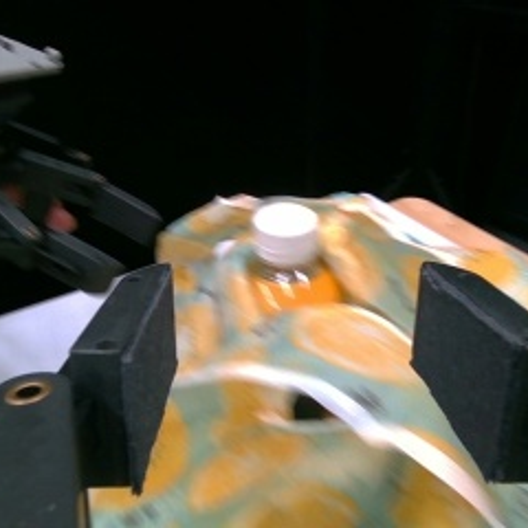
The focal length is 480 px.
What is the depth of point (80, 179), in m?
0.286
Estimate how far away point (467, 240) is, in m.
0.525
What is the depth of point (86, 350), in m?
0.067
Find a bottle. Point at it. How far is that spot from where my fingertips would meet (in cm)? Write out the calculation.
Where the fingertips would meet: pixel (292, 291), depth ≈ 11.2 cm
Bottle: pixel (289, 271), depth ≈ 23.1 cm
Forward = object depth − fingertip depth = 23.1 − 11.2 = 11.9 cm
Right of the fingertips ≈ 0.8 cm
Down from the fingertips ≈ -0.3 cm
Straight-line distance = √(forward² + right² + down²) = √(11.9² + 0.8² + (-0.3)²) = 11.9 cm
